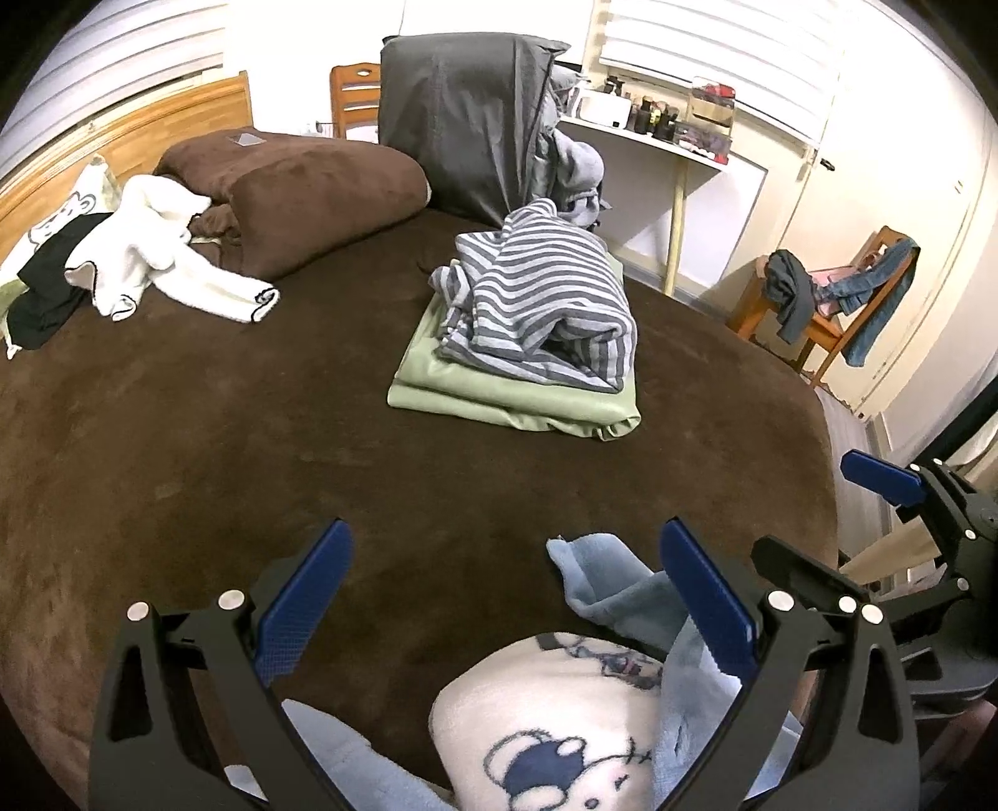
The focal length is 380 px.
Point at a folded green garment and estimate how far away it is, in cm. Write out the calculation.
Position in the image: (512, 400)
Endpoints: (407, 347), (628, 432)
Span in the image = sqrt((628 - 407)^2 + (432 - 347)^2) = 237 px
Physical span: about 26.2 cm
Distance from the camera = focal length * physical span / span in the image = 380 * 26.2 / 237 = 42.0 cm
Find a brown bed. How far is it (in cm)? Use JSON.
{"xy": [188, 450], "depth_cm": 34.9}
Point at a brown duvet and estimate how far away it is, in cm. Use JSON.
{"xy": [300, 200], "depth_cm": 50.9}
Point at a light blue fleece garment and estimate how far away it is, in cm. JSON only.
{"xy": [624, 593], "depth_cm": 28.8}
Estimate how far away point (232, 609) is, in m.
0.060
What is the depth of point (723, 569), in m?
0.079
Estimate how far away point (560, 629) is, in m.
0.295
